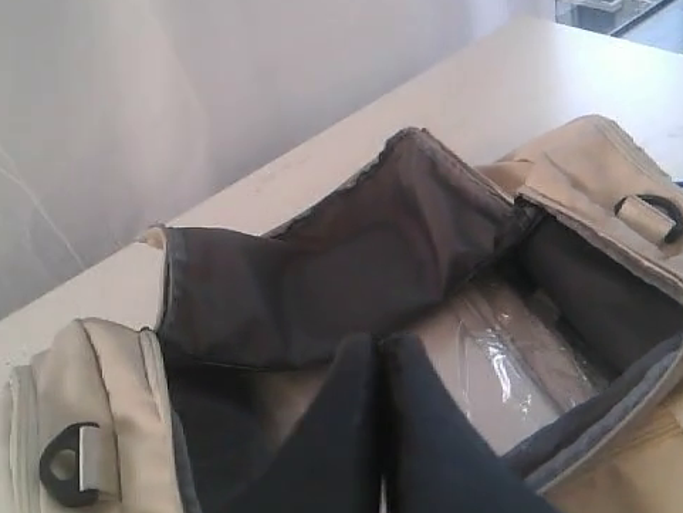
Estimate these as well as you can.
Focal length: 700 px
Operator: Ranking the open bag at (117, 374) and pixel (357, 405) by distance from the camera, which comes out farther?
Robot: the open bag at (117, 374)
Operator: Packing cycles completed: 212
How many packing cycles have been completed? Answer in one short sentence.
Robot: 212 packing cycles have been completed.
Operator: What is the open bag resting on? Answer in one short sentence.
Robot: The open bag is resting on a white surface.
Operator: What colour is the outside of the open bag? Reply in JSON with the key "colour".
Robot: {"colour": "beige"}
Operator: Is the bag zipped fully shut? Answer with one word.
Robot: No
